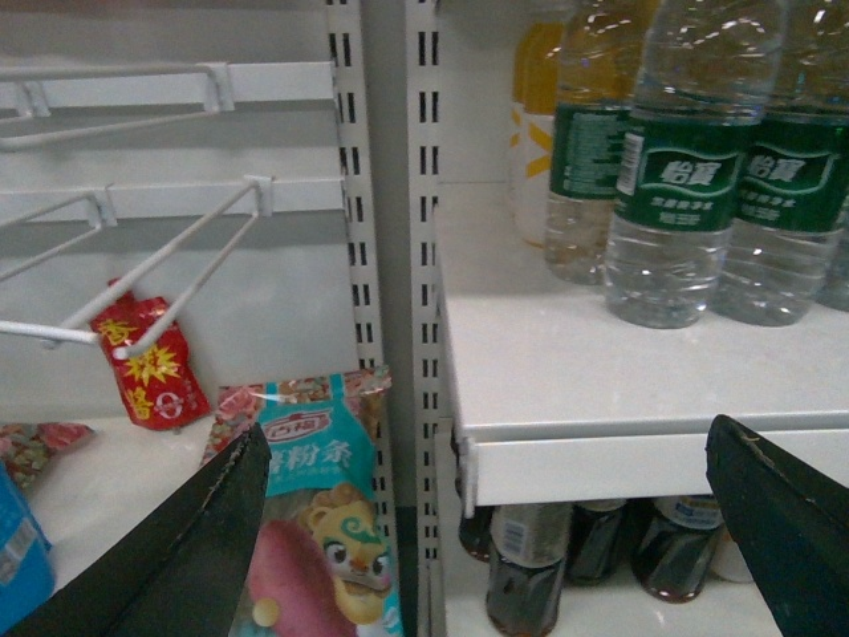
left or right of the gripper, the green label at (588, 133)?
For the green label at (588, 133), it's right.

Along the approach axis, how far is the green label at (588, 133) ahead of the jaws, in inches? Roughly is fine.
Around 10 inches to go.

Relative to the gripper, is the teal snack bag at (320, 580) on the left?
yes

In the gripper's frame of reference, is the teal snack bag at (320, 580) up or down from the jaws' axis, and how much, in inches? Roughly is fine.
You'd move 11 inches down.

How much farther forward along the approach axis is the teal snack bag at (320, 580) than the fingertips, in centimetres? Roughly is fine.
Looks like 17 centimetres.

